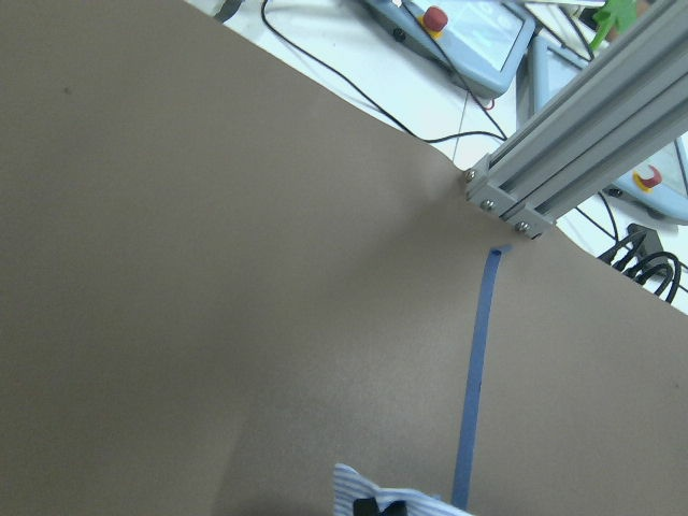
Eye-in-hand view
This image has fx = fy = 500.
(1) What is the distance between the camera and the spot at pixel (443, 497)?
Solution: 25.2 centimeters
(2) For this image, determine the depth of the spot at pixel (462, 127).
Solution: 60.4 centimeters
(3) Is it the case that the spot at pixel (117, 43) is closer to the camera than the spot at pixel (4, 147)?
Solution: no
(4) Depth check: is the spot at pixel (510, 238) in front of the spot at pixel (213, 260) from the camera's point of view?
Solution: no
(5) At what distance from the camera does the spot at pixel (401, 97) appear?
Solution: 57.8 centimeters
